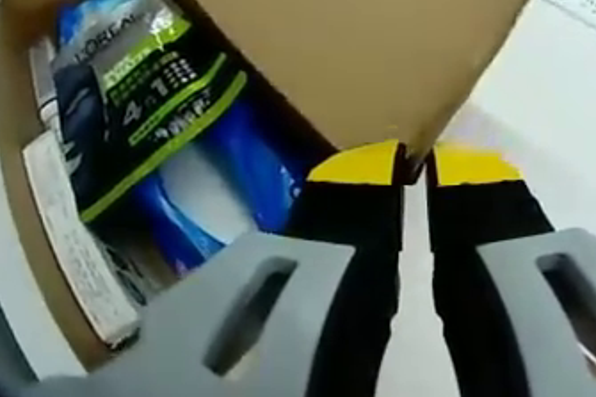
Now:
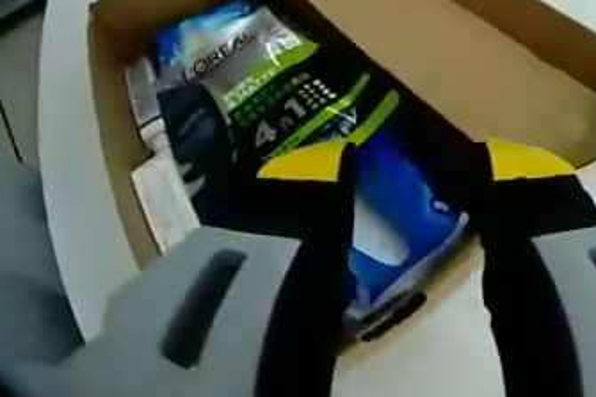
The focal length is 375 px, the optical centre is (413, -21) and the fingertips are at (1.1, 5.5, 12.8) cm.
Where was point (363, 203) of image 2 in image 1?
[221, 183]
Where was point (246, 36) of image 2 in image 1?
[133, 16]
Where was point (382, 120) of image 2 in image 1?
[232, 100]
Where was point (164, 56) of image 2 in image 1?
[64, 36]
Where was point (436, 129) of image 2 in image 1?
[281, 109]
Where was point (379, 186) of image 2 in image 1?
[235, 165]
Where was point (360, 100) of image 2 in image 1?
[215, 80]
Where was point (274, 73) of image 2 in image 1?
[148, 53]
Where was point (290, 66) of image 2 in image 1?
[163, 46]
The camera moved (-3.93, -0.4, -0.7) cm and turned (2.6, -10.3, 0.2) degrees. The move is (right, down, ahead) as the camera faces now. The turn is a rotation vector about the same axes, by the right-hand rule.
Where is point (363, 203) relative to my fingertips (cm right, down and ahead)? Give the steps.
Same point in image 1: (221, 183)
Lens distortion: too large to triangulate
Estimated depth ≈ 15.2 cm
Right of the camera ≈ -2.3 cm
Down from the camera ≈ 10.5 cm
Offset = (right, down, depth) - fingertips = (-2.3, 10.5, 15.2) - (1.1, 5.5, 12.8) = (-3.4, 5.0, 2.4) cm
Between the fingers? no
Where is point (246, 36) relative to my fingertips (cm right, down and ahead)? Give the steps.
Same point in image 1: (133, 16)
Lens distortion: too large to triangulate
Estimated depth ≈ 25.4 cm
Right of the camera ≈ -12.2 cm
Down from the camera ≈ 4.2 cm
Offset = (right, down, depth) - fingertips = (-12.2, 4.2, 25.4) - (1.1, 5.5, 12.8) = (-13.3, -1.3, 12.6) cm
Between the fingers? no
